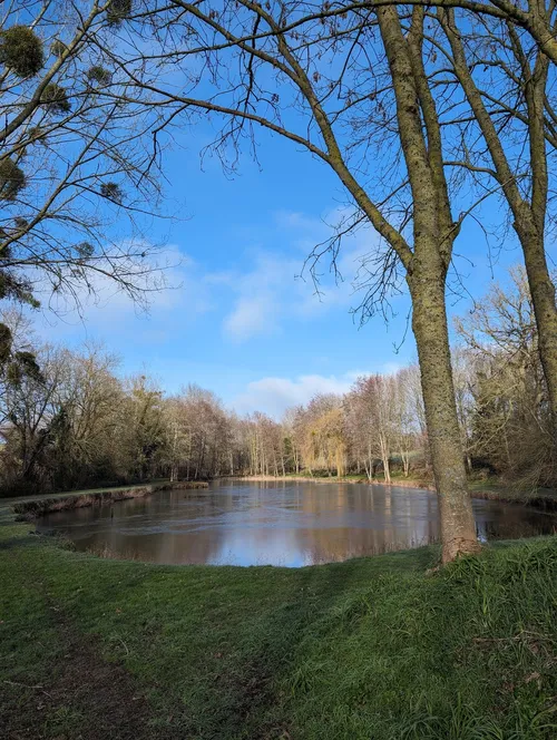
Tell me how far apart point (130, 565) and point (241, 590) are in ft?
9.98

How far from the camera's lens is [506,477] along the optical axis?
23.7 metres

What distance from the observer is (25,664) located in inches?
163

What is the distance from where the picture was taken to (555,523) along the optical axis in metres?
16.5

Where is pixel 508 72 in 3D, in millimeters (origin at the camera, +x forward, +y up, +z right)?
(6711, 4134, 3203)

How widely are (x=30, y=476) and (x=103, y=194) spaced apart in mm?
27061

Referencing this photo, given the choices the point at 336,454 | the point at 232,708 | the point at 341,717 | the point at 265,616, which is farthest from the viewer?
the point at 336,454

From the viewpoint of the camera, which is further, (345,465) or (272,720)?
(345,465)

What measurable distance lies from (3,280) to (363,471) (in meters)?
55.8

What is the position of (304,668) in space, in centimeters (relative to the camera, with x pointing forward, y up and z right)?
(330, -204, 18)

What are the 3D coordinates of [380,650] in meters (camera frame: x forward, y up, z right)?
(3.09, -1.80, 0.65)

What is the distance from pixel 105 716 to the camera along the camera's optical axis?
3271mm

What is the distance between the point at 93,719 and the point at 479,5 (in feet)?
17.4

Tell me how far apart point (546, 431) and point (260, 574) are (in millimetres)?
13301

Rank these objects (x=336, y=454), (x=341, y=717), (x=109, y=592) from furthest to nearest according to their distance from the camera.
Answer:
(x=336, y=454) → (x=109, y=592) → (x=341, y=717)

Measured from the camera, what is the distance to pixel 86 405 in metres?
35.8

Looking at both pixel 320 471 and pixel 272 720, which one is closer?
pixel 272 720

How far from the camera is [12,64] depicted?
617 cm

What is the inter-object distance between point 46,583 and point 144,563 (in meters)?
2.18

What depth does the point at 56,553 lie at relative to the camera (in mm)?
9906

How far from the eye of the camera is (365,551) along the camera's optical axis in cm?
1227

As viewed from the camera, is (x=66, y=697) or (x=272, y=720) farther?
(x=66, y=697)

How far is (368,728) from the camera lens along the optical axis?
2422mm
